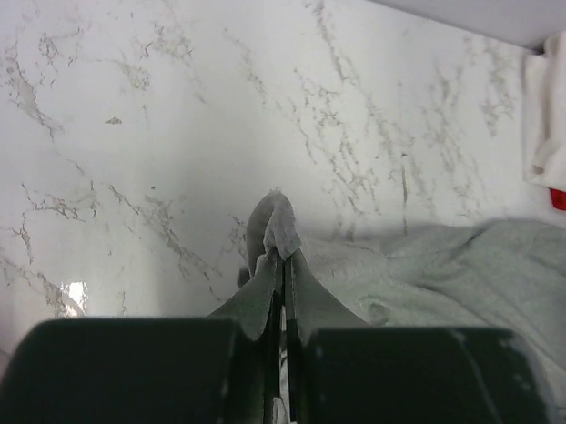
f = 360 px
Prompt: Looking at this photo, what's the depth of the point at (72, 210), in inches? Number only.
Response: 10.9

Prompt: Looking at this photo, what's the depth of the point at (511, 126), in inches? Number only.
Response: 18.6

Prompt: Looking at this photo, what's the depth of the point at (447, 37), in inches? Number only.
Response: 17.3

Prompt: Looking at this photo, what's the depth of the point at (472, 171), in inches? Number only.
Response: 17.3

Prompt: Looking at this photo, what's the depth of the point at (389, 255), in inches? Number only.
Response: 14.4

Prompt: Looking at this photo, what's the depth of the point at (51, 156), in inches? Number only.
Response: 10.8

